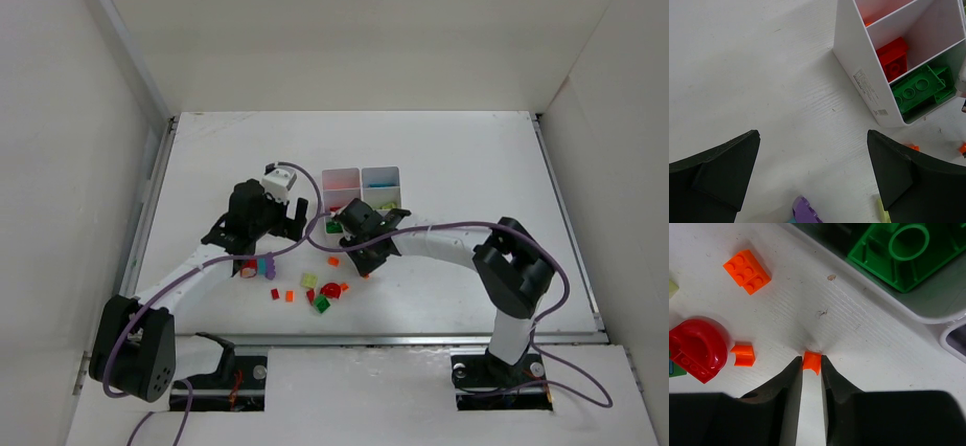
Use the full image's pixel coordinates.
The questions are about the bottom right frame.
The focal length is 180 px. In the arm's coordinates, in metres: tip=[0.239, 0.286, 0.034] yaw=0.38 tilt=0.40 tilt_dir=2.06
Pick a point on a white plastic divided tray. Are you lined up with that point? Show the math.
White plastic divided tray: pixel (928, 313)
Where the gripper would land: (812, 355)
Offset right in the picture ≈ 0.047 m
Offset up in the picture ≈ 0.063 m
Picture right, in the arm's axes = (cos(yaw), sin(yaw)) = (cos(0.38), sin(0.38)) = (0.929, 0.371)
Picture up, in the arm's axes = (-sin(yaw), cos(yaw)) = (-0.371, 0.929)
Move = offset right × picture right + offset up × picture up = 0.047 × (0.929, 0.371) + 0.063 × (-0.371, 0.929) = (0.020, 0.076) m
Target = tip + move = (0.239, 0.286) + (0.020, 0.076) = (0.259, 0.362) m
Distance to move = √(0.020² + 0.076²) = 0.079 m
Lined up (within 0.02 m)? 0.079 ≥ 0.02, so no
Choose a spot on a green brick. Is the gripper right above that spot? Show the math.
Green brick: pixel (891, 255)
Where the gripper would land: (812, 355)
Offset right in the picture ≈ 0.036 m
Offset up in the picture ≈ 0.080 m
Picture right, in the arm's axes = (cos(yaw), sin(yaw)) = (cos(0.38), sin(0.38)) = (0.929, 0.371)
Picture up, in the arm's axes = (-sin(yaw), cos(yaw)) = (-0.371, 0.929)
Move = offset right × picture right + offset up × picture up = 0.036 × (0.929, 0.371) + 0.080 × (-0.371, 0.929) = (0.004, 0.088) m
Target = tip + move = (0.239, 0.286) + (0.004, 0.088) = (0.243, 0.374) m
Distance to move = √(0.004² + 0.088²) = 0.088 m
Lined up (within 0.02 m)? 0.088 ≥ 0.02, so no
